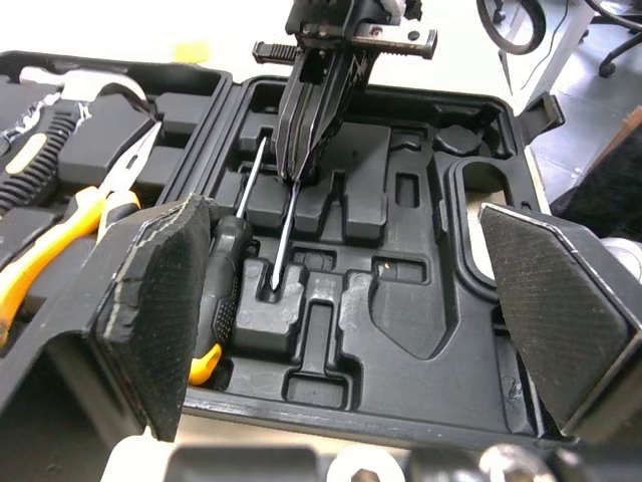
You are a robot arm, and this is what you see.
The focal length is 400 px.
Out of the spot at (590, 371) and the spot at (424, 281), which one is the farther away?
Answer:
The spot at (424, 281)
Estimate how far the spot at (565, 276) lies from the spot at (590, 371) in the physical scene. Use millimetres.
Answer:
About 16 mm
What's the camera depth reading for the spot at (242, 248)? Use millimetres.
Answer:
About 198 mm
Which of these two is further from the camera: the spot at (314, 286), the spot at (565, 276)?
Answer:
The spot at (314, 286)
